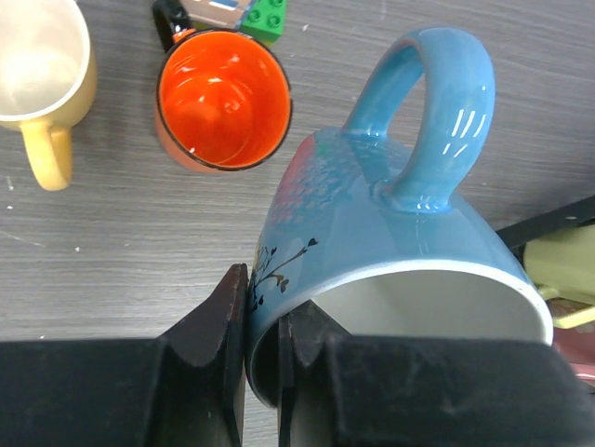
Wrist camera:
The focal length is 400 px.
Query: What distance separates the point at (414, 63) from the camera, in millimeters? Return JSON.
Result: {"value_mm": 109}
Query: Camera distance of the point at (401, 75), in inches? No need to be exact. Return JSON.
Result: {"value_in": 5}
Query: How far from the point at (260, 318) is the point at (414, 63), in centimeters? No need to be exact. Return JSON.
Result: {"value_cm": 8}
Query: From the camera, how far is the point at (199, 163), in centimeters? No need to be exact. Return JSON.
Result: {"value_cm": 25}
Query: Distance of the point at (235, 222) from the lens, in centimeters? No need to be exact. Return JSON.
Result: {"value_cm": 34}
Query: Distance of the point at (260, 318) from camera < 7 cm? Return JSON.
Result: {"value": false}
